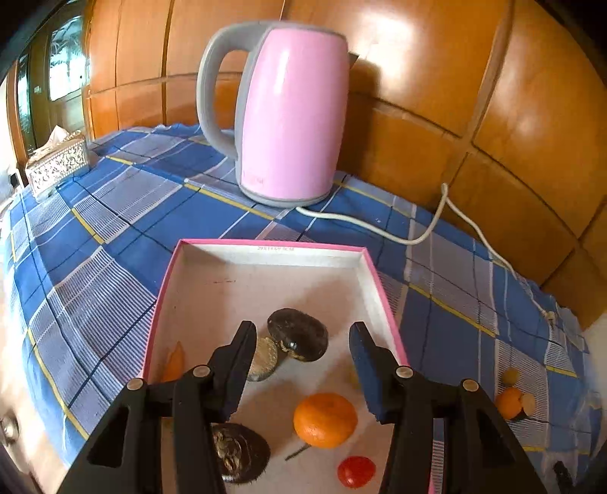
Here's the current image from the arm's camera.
(1) What length does the dark round fruit at pixel column 298, row 333 have?
Solution: 1.9 in
(2) Could you check which is nearer to the camera, the pink kettle or the dark round fruit at pixel column 298, row 333?
Solution: the dark round fruit
(3) What's the depth of the shallow pink-rimmed cardboard box in this frame?
Solution: 8.1 in
